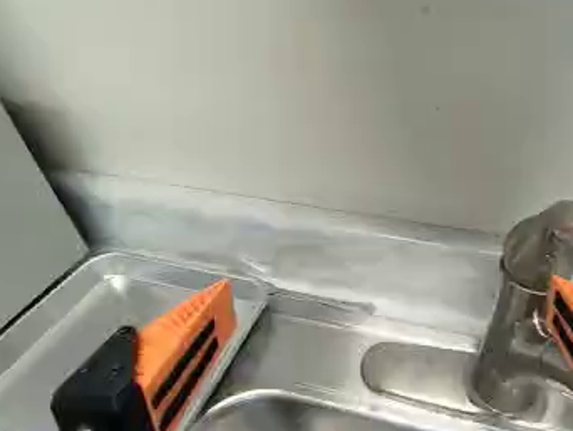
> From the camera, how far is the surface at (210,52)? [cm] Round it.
38cm from the camera.
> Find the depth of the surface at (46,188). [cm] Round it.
The camera is 48cm from the surface at (46,188).
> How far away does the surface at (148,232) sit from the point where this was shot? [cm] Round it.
Close to 54cm.
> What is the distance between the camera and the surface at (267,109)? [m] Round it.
It's about 0.39m away.
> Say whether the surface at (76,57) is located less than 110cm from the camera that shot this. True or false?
true
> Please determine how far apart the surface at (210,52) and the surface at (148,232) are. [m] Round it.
I get 0.25m.
